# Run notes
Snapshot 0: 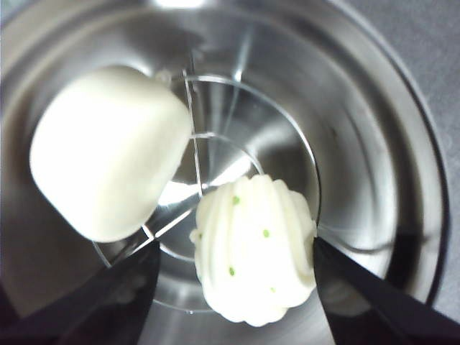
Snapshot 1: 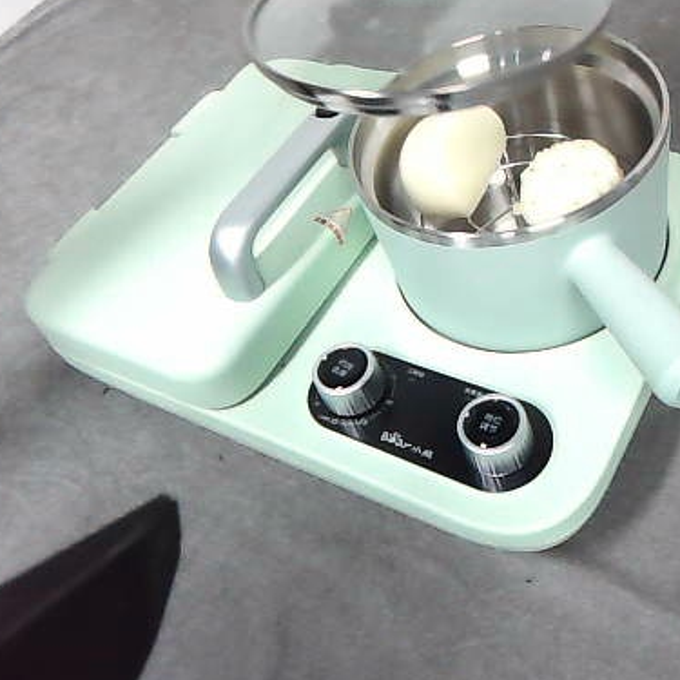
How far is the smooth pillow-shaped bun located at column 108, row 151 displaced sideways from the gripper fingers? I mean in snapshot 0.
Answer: I'd say 4.2 cm left.
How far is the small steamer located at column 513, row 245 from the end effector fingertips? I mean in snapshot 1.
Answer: 24.3 cm.
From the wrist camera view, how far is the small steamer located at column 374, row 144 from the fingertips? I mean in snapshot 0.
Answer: I estimate 9.3 cm.
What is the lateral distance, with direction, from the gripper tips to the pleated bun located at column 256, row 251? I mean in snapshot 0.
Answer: 0.6 cm right, more or less.
